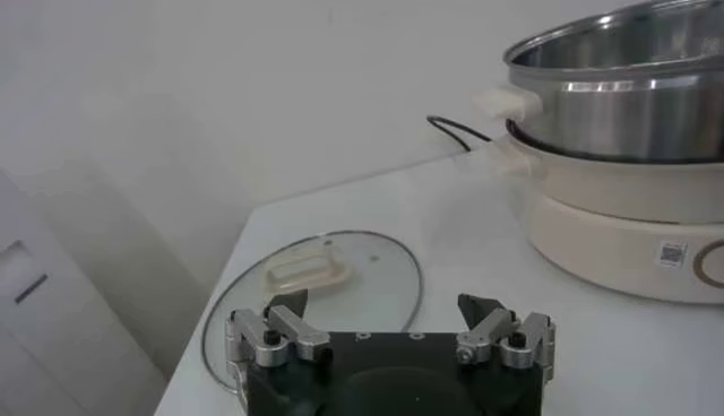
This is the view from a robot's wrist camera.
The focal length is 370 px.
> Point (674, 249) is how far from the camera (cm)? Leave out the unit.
30.2
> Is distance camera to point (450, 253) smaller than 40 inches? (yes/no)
Yes
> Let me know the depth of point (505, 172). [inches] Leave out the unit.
14.4
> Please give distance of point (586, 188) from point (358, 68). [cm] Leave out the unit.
45.2
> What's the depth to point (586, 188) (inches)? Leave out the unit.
12.8
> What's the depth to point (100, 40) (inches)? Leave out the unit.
24.5
